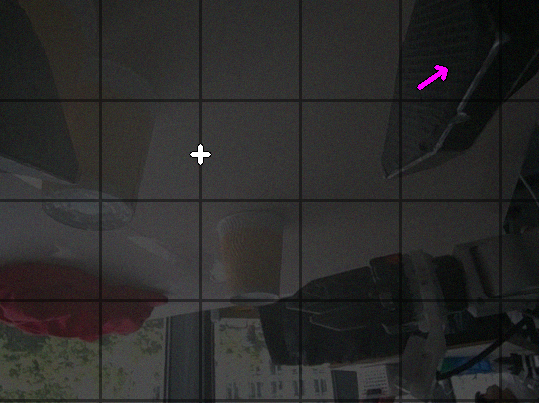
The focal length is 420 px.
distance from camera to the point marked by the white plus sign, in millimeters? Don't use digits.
three hundred forty-seven millimetres

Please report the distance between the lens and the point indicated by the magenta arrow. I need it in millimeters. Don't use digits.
sixty-nine millimetres

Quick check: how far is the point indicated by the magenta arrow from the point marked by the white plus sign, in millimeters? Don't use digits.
two hundred ninety-one millimetres

